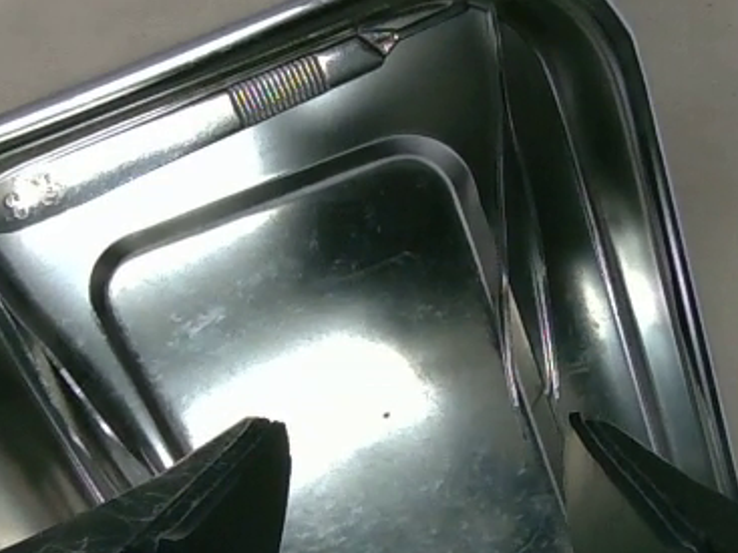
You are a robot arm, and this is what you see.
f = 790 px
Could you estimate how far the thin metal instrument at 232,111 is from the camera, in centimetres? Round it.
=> 18 centimetres.
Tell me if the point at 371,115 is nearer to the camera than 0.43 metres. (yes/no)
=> Yes.
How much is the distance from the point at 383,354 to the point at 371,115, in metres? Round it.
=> 0.06 metres.
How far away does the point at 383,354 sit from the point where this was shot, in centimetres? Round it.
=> 20 centimetres.
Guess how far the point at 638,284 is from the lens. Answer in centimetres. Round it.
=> 19 centimetres.
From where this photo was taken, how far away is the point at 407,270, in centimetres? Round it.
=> 19 centimetres.
